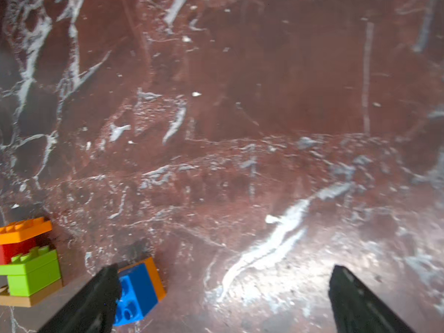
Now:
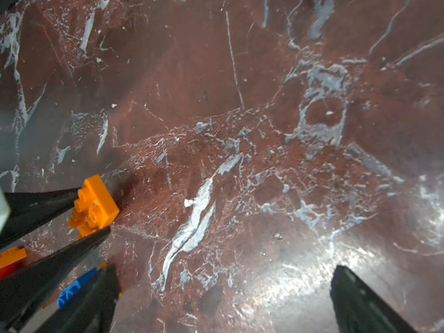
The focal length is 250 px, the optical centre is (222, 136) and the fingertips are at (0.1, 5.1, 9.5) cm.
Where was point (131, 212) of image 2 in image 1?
[195, 213]
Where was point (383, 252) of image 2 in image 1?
out of view
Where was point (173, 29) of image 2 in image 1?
[294, 26]
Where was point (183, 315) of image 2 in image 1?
[239, 332]
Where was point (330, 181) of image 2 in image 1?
out of view
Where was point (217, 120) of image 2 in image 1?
[329, 139]
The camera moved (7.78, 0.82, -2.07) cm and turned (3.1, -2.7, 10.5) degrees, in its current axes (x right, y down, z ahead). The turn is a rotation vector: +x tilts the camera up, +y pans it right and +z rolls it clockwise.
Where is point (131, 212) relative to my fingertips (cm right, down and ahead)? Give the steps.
In image 1: (195, 213)
Lens distortion: small
Corrected for the turn = (195, 213) rotated by (-3.1, 2.7, -10.5) degrees = (222, 230)
Parallax in x = 222 − 131 = 91 px
Pixels from centre = 222 − 222 = 0 px
Depth = (focal length × move right − pixels from centre × move ahead) / parallax = (250 × 7.78 − 0 × (-2.07)) / 91 = (1945 − 0) / 91 = 1945 / 91 = 21.4 cm
Right of the camera ≈ -7.8 cm
Down from the camera ≈ 6.1 cm
Offset = (right, down, depth) − fingertips = (-7.8, 6.1, 21.4) − (0.1, 5.1, 9.5) = (-7.9, 1.0, 11.9) cm
Would the fingertips close on that exact spot? no
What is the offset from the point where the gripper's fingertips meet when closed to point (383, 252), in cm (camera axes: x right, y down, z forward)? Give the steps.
In image 1: out of view, so can't triangulate
Depth ≈ 13.6 cm
Right of the camera ≈ 8.8 cm
Down from the camera ≈ 5.9 cm
Offset = (right, down, depth) − fingertips = (8.8, 5.9, 13.6) − (0.1, 5.1, 9.5) = (8.7, 0.8, 4.1) cm
Would the fingertips close on that exact spot? no
